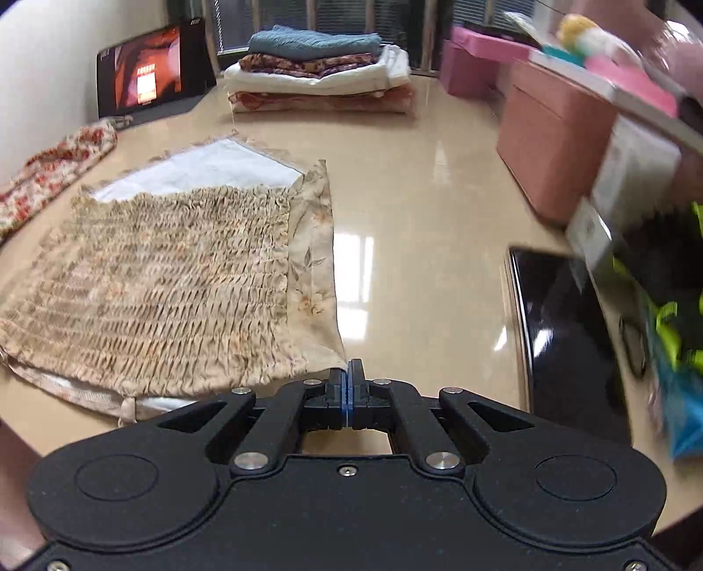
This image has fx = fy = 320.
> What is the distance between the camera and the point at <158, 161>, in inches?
About 14.0 inches from the camera.
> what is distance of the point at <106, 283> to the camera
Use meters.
0.221 meters.
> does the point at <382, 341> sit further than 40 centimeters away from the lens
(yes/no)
no
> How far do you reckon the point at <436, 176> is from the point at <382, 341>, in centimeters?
About 20.2 centimeters apart.
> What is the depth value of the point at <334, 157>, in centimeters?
33.5 centimeters, roughly.
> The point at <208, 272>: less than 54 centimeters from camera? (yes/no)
yes
